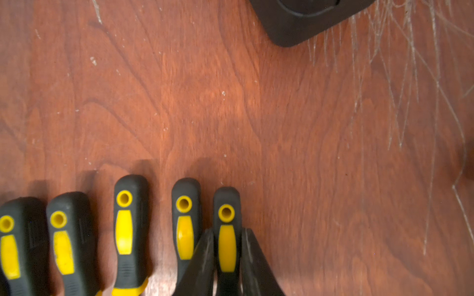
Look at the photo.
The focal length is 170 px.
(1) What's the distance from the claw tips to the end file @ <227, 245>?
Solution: 12 mm
